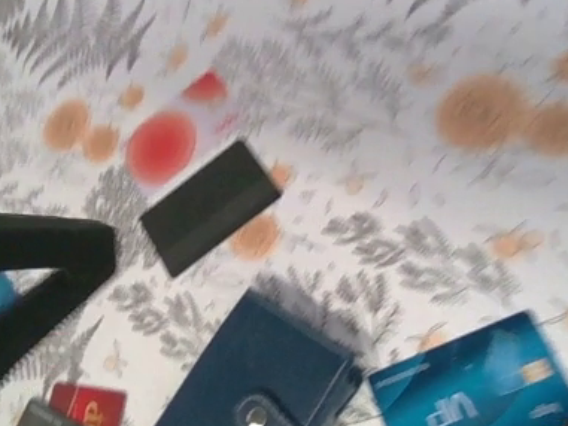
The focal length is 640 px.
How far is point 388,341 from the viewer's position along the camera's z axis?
12.83 inches

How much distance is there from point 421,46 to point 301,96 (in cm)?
7.7

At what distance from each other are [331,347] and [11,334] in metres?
0.196

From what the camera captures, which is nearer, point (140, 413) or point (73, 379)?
point (140, 413)

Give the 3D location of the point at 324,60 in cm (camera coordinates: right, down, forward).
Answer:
(2.5, -9.6, 40.6)

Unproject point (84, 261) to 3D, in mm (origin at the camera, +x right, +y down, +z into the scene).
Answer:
(-48, 12, 152)

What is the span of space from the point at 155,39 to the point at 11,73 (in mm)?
137

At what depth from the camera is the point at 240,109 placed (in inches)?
16.33

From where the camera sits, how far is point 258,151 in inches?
15.68

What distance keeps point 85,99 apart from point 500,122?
0.292 metres

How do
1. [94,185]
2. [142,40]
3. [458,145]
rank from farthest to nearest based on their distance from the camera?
1. [142,40]
2. [94,185]
3. [458,145]

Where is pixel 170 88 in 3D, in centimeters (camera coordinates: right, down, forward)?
(-7.9, -8.6, 44.4)

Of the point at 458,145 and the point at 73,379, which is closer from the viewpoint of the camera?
the point at 458,145

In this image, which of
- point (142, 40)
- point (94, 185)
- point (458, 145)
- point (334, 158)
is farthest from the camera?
point (142, 40)

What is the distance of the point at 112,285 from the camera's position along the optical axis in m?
0.398

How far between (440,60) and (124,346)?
25.1 cm

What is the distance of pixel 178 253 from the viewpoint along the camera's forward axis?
39.0 centimetres

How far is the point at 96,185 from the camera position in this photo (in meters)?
0.435

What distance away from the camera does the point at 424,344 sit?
1.048 ft

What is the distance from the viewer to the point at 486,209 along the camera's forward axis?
0.334 meters

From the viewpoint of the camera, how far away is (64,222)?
0.146 m

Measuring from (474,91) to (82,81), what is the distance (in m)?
0.285

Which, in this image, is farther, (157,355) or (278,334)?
(157,355)
